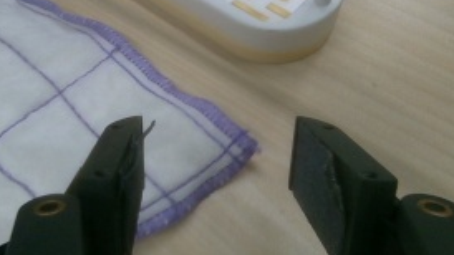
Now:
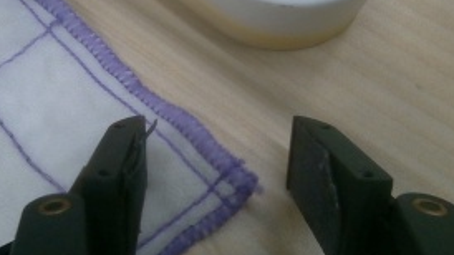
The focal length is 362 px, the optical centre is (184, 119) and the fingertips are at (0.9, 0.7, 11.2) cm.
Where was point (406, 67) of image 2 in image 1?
[364, 71]
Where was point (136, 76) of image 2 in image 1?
[171, 83]
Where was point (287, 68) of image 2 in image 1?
[279, 76]
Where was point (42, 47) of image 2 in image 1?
[106, 66]
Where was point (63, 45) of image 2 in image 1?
[120, 65]
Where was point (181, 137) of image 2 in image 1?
[203, 116]
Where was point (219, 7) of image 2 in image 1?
[228, 34]
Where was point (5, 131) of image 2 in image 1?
[82, 121]
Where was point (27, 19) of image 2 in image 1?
[95, 48]
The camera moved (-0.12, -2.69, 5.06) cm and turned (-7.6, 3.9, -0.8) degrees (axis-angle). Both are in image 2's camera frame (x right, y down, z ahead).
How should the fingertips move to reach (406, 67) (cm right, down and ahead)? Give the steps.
Same point in image 1: (364, 71)
Lens distortion: small
Without the rotation = (364, 71) rotated by (7.6, -3.9, 0.8) degrees = (339, 26)
Parallax in x = 339 − 406 = -67 px
Pixels from centre = 339 − 184 = 155 px
Depth = (focal length × move right − pixels from centre × move ahead) / parallax = (362 × (-0.12) − 155 × 5.06) / (-67) = (-43.44 − 784.3) / (-67) = -827.74 / (-67) = 12.4 cm
Right of the camera = (x − centre x) × depth / focal length = (406 − 184) × 12.4 / 362 = 7.6 cm
Down from the camera = (y − centre y) × depth / focal length = (67 − 119) × 12.4 / 362 = -1.8 cm
From the fingertips = (right, down, depth) − fingertips = (7.6, -1.8, 12.4) − (0.9, 0.7, 11.2) = (6.7, -2.5, 1.2) cm
If I closed now, would that point be between the fingertips? no
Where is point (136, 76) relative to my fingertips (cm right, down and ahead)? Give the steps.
Same point in image 1: (171, 83)
Lens distortion: small
Without the rotation = (171, 83) rotated by (7.6, -3.9, 0.8) degrees = (146, 33)
Parallax in y = 33 − 76 = -43 px
Pixels from centre = 33 − 119 = -86 px
Depth = (focal length × move down − pixels from centre × move ahead) / parallax = (362 × (-2.69) − (-86) × 5.06) / (-43) = (-973.78 − (-435.16)) / (-43) = -538.62 / (-43) = 12.5 cm
Right of the camera = (x − centre x) × depth / focal length = (136 − 184) × 12.5 / 362 = -1.7 cm
Down from the camera = (y − centre y) × depth / focal length = (76 − 119) × 12.5 / 362 = -1.5 cm
From the fingertips = (right, down, depth) − fingertips = (-1.7, -1.5, 12.5) − (0.9, 0.7, 11.2) = (-2.6, -2.2, 1.3) cm
If I closed now, would that point be between the fingertips? no
